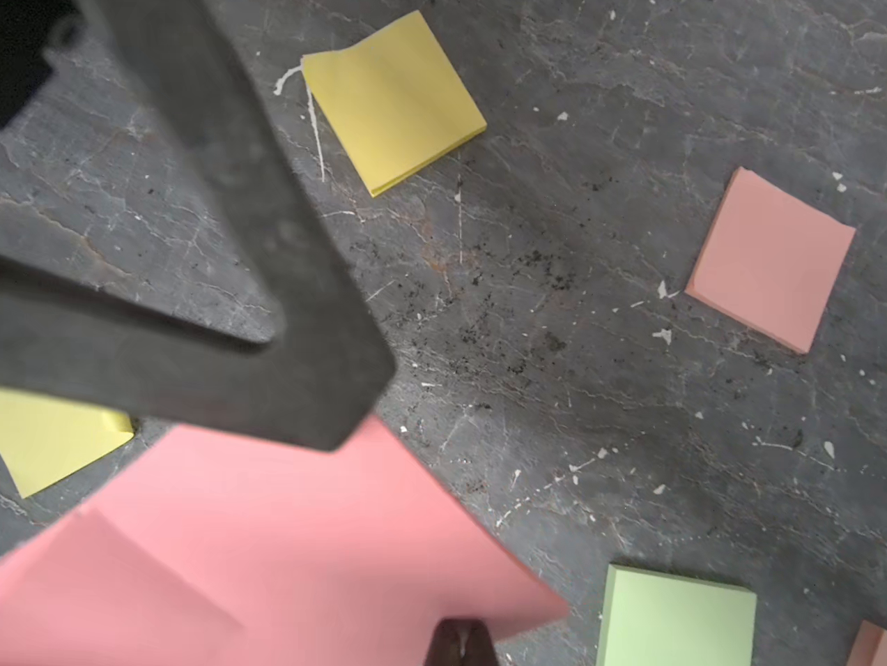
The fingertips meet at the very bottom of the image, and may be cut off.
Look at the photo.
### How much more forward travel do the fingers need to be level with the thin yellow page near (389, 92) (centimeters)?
I'd say 24.3 centimeters.

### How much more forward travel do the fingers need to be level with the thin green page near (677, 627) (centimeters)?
I'd say 10.4 centimeters.

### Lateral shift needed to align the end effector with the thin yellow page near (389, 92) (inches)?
1.9 inches left, approximately.

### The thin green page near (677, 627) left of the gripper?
no

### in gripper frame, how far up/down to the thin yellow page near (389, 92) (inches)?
It's 4.1 inches up.

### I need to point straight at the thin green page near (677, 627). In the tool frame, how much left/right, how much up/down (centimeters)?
Shift 10.8 centimeters right and 13.2 centimeters down.

